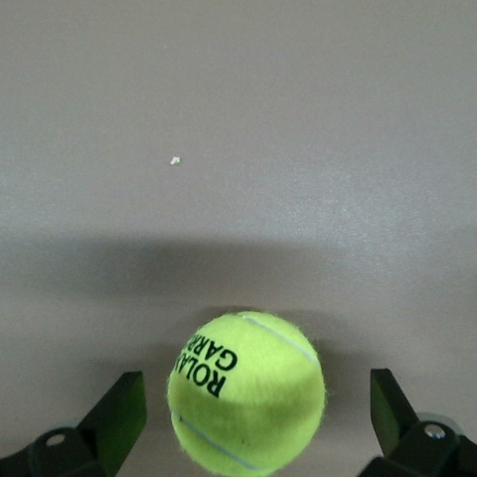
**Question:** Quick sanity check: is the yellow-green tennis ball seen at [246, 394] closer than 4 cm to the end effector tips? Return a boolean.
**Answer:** true

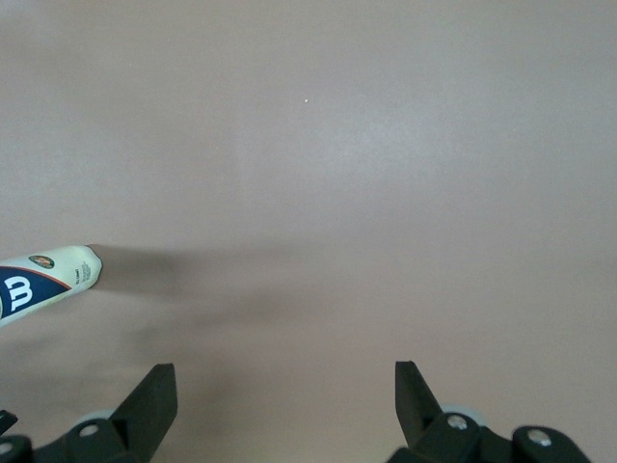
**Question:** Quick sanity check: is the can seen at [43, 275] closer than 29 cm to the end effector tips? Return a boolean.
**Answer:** false

